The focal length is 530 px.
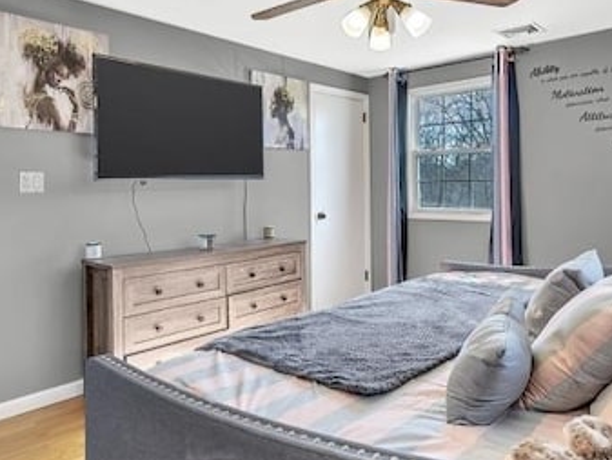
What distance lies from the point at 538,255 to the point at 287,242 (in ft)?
6.52

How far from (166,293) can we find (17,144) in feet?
3.80

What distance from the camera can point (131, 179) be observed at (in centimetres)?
328

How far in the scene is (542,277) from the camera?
2.80m

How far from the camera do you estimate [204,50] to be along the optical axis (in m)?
3.85

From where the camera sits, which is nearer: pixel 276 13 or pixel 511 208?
pixel 276 13

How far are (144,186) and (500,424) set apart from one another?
2.88m

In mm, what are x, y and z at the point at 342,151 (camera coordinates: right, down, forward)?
(358, -756, 5072)

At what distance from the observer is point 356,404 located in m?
1.41

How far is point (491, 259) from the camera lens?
4.29m

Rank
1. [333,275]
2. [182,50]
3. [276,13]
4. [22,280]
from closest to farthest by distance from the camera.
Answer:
[276,13], [22,280], [182,50], [333,275]

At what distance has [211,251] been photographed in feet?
11.5

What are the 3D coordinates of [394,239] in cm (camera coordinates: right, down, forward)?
(85, 8, 496)

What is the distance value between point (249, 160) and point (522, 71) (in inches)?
89.4

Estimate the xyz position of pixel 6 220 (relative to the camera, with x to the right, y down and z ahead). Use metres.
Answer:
(-1.63, -0.05, 2.97)

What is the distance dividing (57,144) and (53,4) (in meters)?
0.80

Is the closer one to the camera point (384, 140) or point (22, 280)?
point (22, 280)

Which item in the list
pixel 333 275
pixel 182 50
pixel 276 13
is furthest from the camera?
pixel 333 275

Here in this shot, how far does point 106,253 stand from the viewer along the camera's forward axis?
3392mm

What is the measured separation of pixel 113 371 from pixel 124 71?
2.34 meters

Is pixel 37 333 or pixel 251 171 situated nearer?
pixel 37 333

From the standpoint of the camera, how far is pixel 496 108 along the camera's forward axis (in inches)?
164

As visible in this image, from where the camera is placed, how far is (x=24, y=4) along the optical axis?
2.99m
